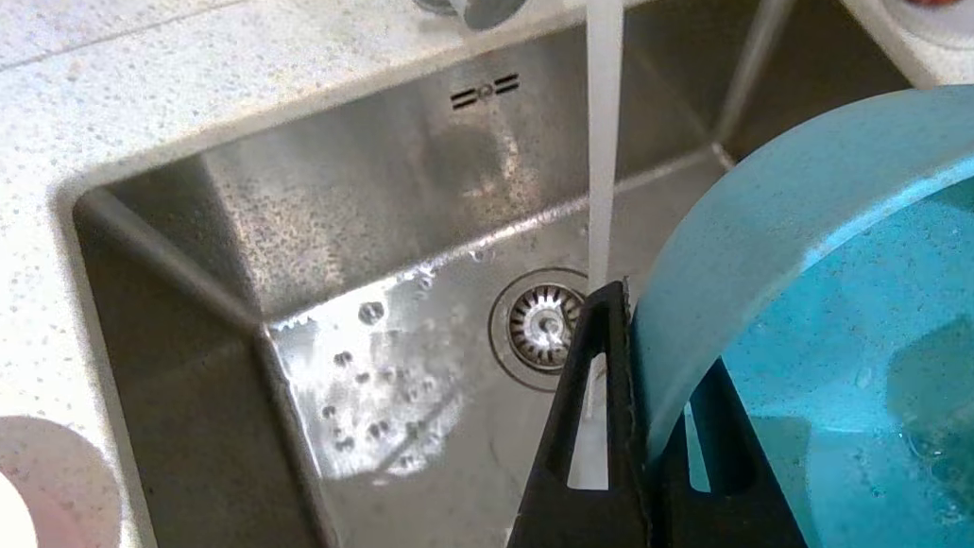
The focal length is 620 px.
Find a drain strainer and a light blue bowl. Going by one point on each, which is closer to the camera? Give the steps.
Drain strainer: at (538, 306), depth ≈ 56.5 cm
Light blue bowl: at (915, 268), depth ≈ 14.1 cm
Depths: 14.1 < 56.5
Closer to the camera: light blue bowl
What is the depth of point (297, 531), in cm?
43.5
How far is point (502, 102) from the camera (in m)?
0.45
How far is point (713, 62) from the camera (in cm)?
50.5
